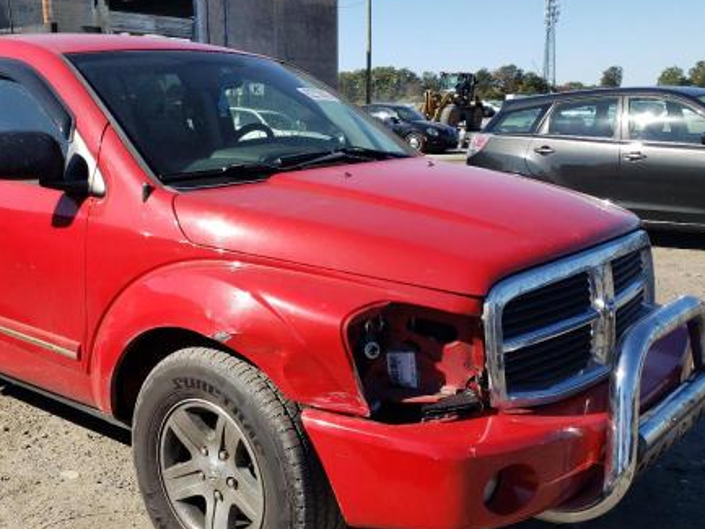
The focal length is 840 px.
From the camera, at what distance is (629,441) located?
8.11ft

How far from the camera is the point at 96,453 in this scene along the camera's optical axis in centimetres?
386

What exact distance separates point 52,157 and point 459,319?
163cm

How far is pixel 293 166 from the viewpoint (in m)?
3.23

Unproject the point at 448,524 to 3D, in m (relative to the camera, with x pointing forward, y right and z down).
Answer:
(2.33, 0.27, 0.72)

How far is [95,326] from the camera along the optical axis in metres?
3.03

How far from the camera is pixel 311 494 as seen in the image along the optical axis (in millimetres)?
2448

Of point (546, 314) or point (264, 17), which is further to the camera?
point (264, 17)

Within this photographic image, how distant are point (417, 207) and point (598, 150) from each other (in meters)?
6.58

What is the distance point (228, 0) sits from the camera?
116 ft

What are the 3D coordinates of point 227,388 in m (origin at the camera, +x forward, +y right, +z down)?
(2.54, -0.38, 0.38)

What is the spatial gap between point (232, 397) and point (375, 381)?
1.46ft

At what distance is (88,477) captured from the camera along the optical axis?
11.9ft

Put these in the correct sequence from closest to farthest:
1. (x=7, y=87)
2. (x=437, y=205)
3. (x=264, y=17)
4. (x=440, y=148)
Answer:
(x=437, y=205), (x=7, y=87), (x=440, y=148), (x=264, y=17)

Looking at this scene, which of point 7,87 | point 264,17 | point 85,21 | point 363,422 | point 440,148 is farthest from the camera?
point 264,17

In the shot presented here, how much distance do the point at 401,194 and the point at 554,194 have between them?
64 centimetres

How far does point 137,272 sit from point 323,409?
88 cm

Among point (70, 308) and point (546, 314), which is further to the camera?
point (70, 308)

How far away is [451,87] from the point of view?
113 feet

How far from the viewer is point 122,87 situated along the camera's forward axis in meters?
3.27

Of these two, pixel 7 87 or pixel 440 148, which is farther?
pixel 440 148

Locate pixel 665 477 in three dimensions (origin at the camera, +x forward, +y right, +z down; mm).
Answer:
(3639, 1335, 914)

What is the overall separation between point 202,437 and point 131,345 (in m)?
0.42
